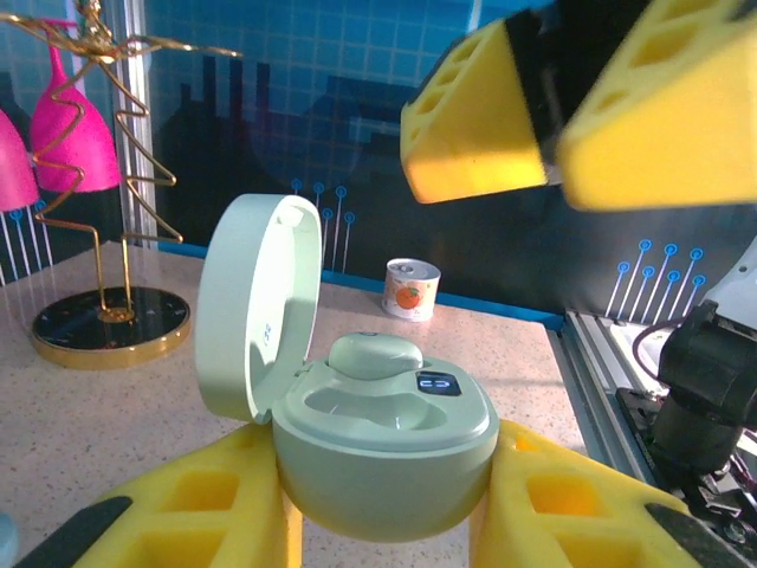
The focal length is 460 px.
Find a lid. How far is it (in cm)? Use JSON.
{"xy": [251, 284], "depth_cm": 6.3}
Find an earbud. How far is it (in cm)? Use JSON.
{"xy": [361, 355], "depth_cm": 9.7}
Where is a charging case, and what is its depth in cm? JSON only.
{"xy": [385, 428], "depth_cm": 6.7}
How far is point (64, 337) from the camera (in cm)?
45.7
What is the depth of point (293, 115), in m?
0.69
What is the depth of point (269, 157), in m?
0.73
